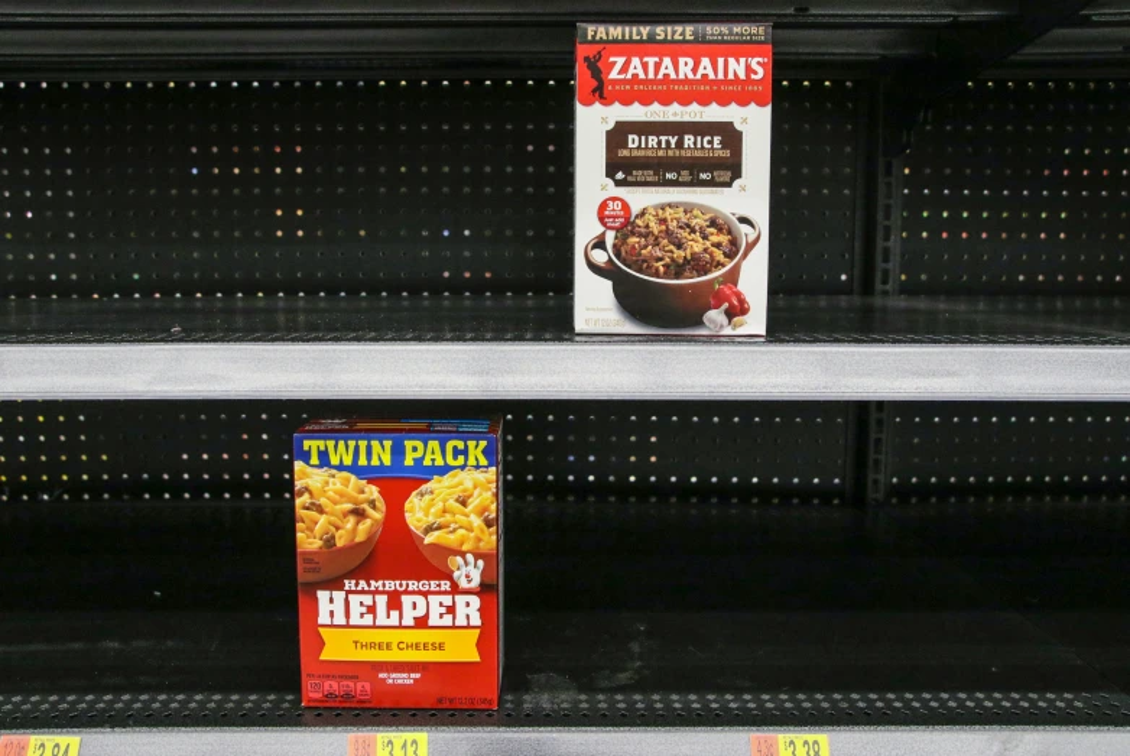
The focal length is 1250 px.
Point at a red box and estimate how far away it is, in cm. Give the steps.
Position in the image: (400, 563)
Endpoints: (395, 421), (403, 707)
Apparent size = sqrt((403 - 395)**2 + (707 - 421)**2) = 286 px
True size ~ 18.8 cm
Distance = focal length * true size / apparent size = 1250 * 18.8 / 286 = 82.2 cm
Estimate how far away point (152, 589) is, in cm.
99.1
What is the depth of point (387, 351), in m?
0.776
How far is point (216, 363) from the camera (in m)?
0.774
